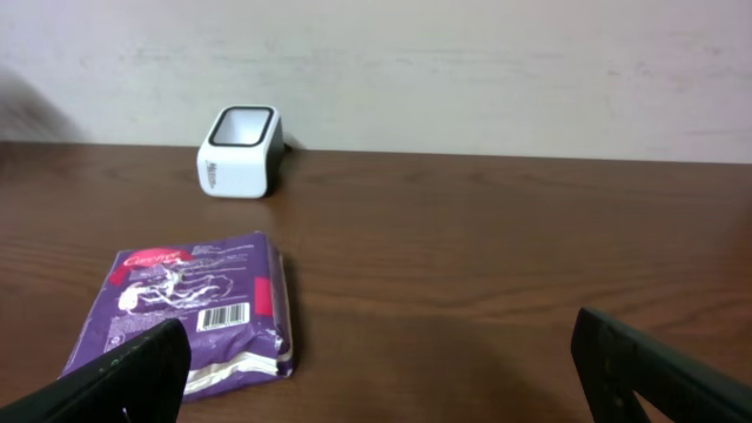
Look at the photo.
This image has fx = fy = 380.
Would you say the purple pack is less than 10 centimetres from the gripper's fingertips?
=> Nope
